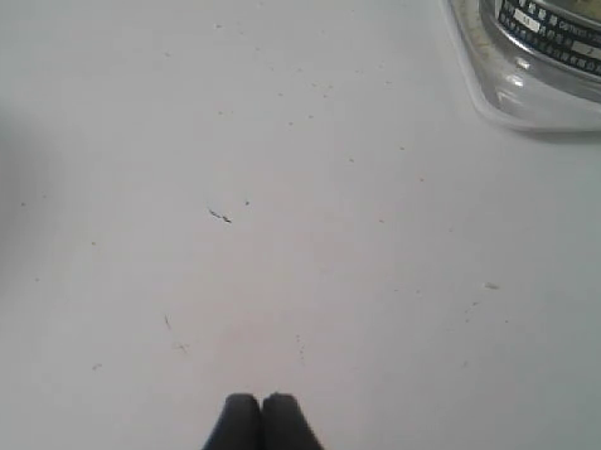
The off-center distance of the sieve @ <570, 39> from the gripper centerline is 17.5 cm to the right.
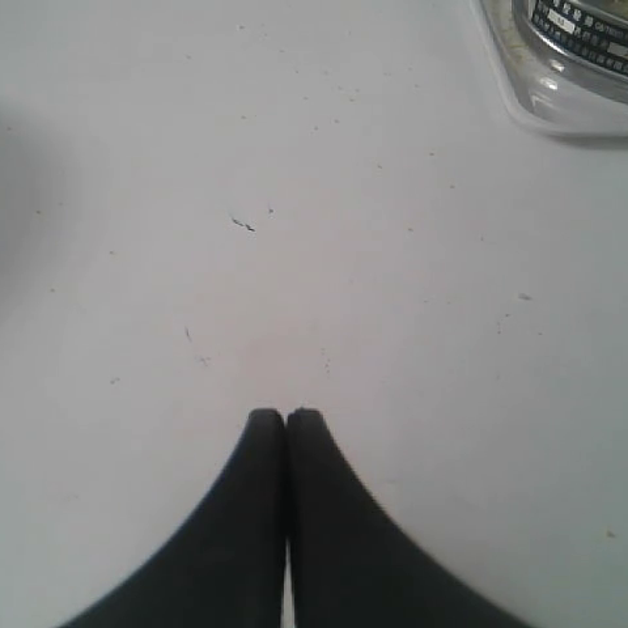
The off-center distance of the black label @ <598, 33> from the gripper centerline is 17.2 cm to the right.
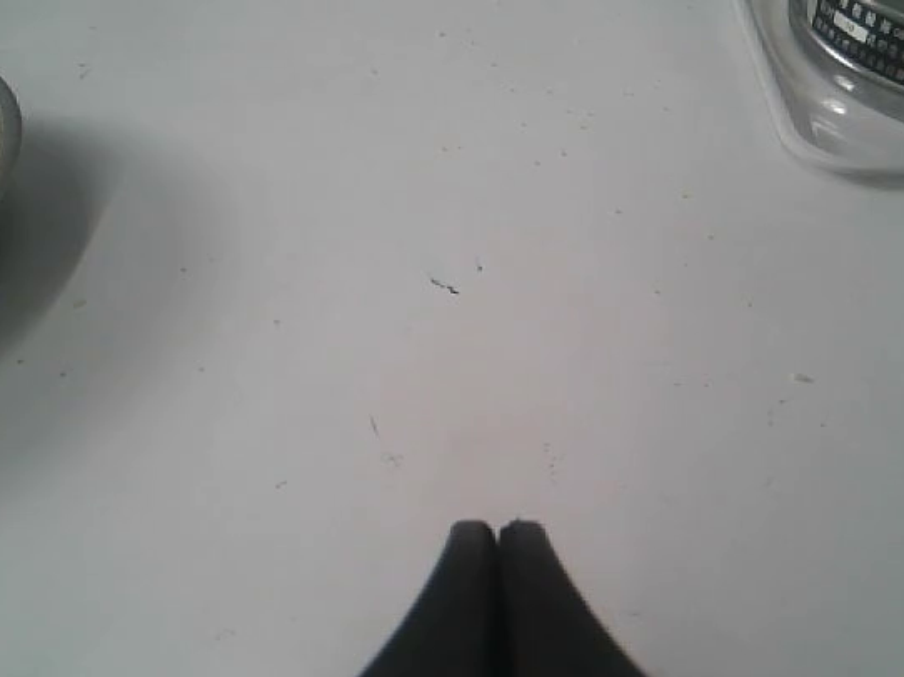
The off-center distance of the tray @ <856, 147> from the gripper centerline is 16.1 cm to the right.
